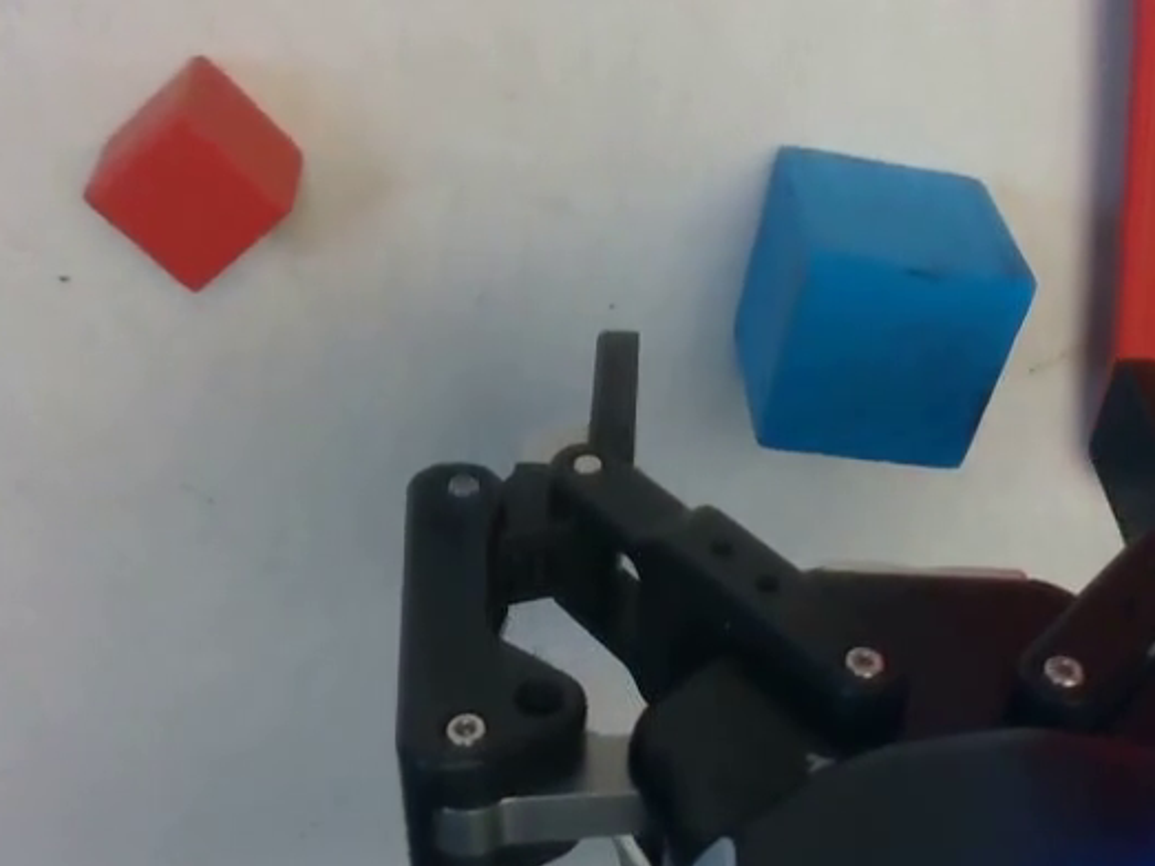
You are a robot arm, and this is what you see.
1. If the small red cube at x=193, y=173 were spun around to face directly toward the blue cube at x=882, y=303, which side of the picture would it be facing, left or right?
Right.
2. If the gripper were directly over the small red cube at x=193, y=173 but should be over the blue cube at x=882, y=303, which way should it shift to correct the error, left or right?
Right.
